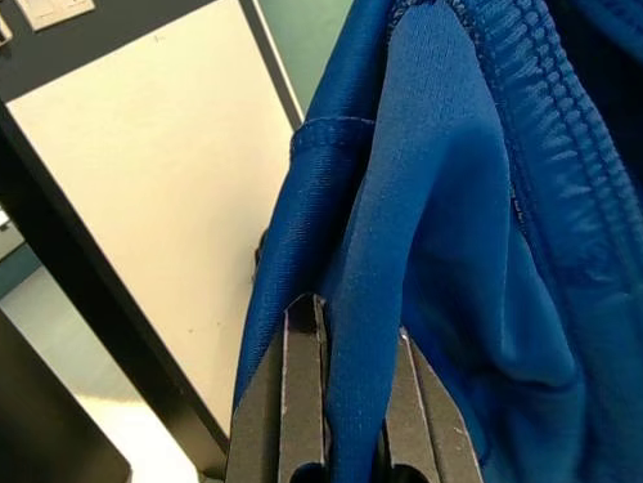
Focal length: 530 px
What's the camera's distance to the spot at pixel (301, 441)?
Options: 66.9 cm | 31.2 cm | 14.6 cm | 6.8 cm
6.8 cm
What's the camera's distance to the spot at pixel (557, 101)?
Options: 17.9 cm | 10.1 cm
10.1 cm
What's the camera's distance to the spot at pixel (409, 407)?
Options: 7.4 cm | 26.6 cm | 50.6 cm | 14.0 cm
7.4 cm
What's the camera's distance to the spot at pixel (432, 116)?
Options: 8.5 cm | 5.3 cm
8.5 cm
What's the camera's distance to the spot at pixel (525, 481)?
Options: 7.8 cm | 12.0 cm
12.0 cm
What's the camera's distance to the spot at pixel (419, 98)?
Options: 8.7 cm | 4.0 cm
8.7 cm
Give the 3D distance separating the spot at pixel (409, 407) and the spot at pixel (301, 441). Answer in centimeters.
1.6 cm
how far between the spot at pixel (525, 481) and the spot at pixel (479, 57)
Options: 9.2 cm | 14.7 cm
9.2 cm
